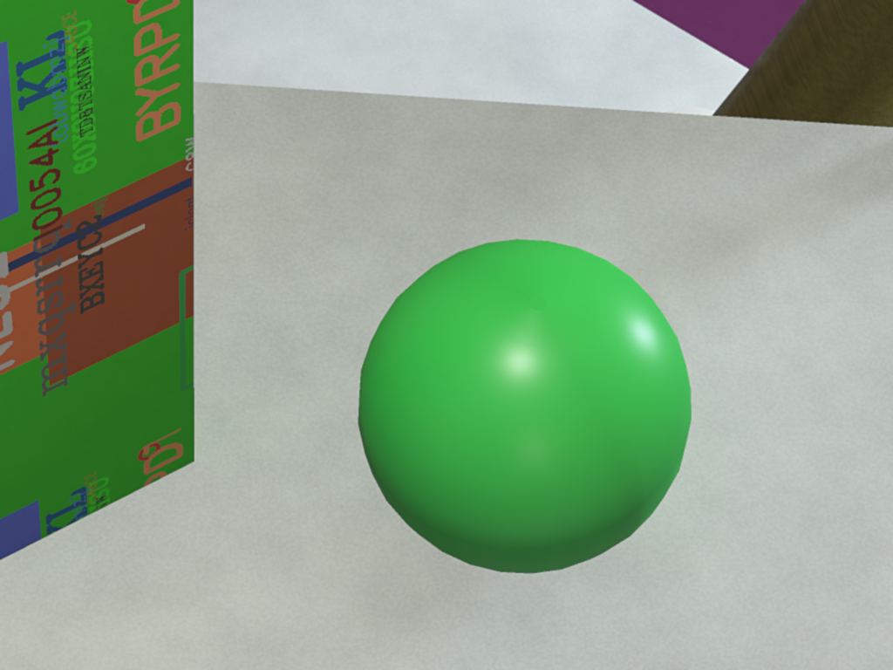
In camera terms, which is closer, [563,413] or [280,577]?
[563,413]

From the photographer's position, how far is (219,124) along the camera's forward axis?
0.81 m

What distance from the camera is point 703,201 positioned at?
2.626 ft

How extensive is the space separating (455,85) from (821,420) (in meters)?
0.50

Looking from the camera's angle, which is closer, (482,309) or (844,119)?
(482,309)

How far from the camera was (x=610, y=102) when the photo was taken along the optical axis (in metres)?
1.25

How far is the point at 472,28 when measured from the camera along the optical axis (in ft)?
4.15

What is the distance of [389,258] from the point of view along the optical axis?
2.571 feet

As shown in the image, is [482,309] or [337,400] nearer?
[482,309]

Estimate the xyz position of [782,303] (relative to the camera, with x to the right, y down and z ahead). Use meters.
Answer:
(0.080, -0.008, 0.783)

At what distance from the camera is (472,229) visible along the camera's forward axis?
31.13 inches

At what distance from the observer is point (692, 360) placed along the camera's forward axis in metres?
0.77

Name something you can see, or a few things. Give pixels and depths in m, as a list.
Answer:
- ball [524, 406]: 0.678 m

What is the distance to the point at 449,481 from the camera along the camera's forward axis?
686 mm

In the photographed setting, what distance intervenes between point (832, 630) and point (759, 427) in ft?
0.18

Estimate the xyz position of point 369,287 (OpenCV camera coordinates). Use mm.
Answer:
(-18, -11, 778)

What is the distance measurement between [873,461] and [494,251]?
114 mm

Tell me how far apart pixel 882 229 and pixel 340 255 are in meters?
0.13
